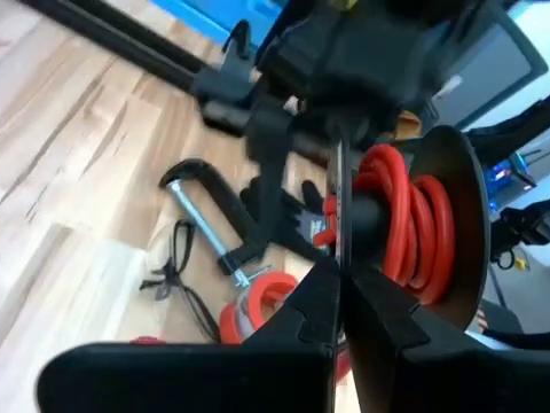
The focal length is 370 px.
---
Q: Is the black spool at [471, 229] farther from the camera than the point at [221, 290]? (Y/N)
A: N.
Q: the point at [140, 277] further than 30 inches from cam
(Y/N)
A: N.
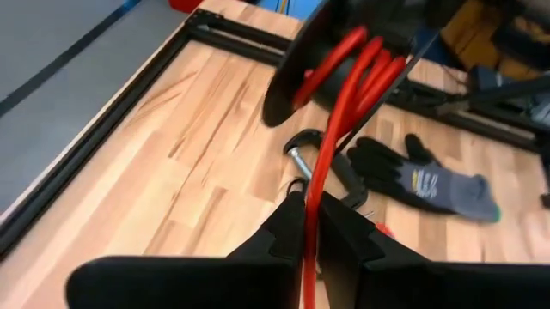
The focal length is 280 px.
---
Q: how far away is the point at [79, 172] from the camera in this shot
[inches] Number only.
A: 15.2
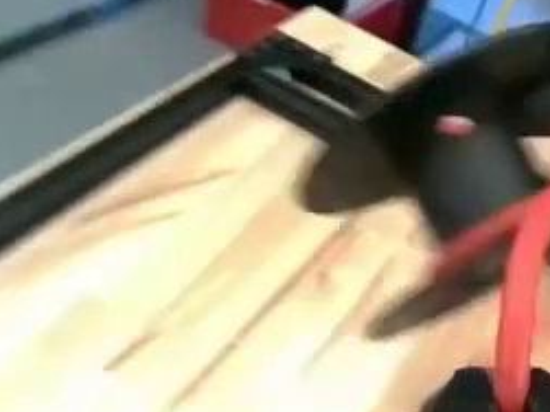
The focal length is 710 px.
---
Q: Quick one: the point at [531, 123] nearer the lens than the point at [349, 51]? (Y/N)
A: Y.
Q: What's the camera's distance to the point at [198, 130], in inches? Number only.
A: 22.4
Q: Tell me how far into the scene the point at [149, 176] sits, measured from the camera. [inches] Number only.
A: 20.6
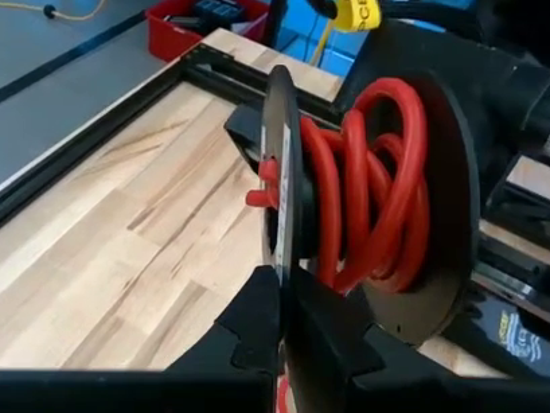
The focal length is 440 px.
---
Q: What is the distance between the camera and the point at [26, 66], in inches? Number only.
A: 73.5
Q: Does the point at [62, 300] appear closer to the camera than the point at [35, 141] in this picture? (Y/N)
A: Y.
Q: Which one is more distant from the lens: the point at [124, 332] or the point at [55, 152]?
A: point at [55, 152]
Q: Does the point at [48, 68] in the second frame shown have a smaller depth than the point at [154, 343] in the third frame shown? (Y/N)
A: N.
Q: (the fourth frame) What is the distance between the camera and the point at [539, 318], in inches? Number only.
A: 7.3
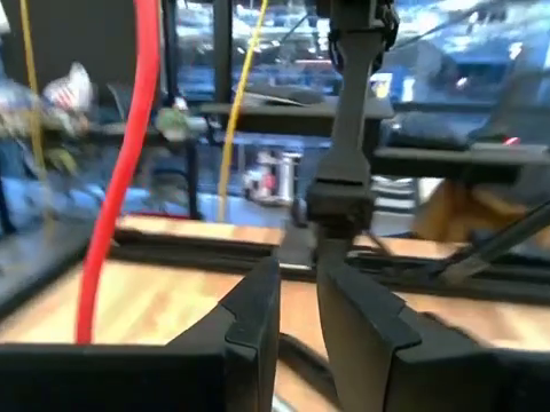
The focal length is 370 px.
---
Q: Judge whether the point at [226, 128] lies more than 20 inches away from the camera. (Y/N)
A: Y.
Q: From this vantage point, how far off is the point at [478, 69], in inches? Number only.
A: 126.8
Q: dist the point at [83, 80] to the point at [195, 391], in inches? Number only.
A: 123.0
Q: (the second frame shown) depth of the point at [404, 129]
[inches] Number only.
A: 20.2
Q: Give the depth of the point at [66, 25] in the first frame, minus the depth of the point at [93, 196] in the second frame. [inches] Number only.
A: 5.2
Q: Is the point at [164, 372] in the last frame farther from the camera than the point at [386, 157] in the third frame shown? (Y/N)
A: N.
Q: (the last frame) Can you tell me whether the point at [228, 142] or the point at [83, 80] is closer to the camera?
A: point at [228, 142]
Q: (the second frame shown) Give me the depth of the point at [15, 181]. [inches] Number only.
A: 45.5
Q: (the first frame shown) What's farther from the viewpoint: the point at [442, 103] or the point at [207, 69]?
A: point at [442, 103]
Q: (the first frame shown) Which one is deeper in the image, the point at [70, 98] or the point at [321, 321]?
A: point at [70, 98]
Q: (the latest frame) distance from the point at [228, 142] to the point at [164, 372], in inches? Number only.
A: 33.9
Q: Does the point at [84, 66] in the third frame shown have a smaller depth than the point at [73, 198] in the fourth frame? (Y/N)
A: N.
